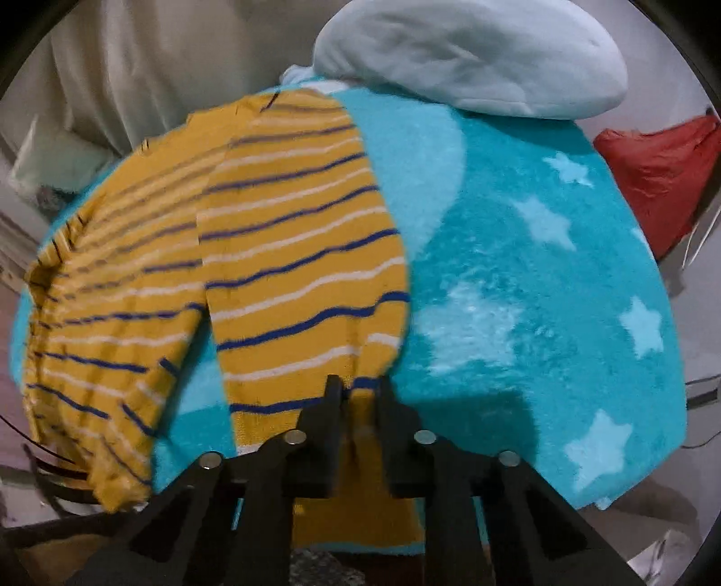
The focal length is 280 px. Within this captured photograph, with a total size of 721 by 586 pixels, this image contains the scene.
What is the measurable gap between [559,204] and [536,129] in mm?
112

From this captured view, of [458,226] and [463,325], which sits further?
[458,226]

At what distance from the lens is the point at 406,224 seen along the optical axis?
184 millimetres

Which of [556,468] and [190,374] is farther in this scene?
[190,374]

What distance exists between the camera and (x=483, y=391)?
131 millimetres

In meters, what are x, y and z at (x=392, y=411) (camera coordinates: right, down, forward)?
(0.013, 0.037, 0.095)

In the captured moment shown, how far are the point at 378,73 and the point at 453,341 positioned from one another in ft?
0.94

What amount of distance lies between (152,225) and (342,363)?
238 millimetres

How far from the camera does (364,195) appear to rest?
185 mm

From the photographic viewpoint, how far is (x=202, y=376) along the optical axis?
0.528 ft

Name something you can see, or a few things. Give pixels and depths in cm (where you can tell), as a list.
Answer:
- red bag [653, 176]
- sweater [280, 251]: 17.4 cm

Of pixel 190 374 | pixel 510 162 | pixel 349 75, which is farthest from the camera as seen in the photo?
pixel 349 75

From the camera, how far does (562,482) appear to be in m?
0.10

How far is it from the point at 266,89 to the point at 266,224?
40.1 centimetres

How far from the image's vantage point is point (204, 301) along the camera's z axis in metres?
0.17

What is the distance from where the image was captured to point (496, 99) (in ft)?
0.59

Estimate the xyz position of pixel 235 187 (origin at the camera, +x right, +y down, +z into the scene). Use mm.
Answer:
(-98, -99, 193)

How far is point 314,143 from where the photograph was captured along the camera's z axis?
21.3cm
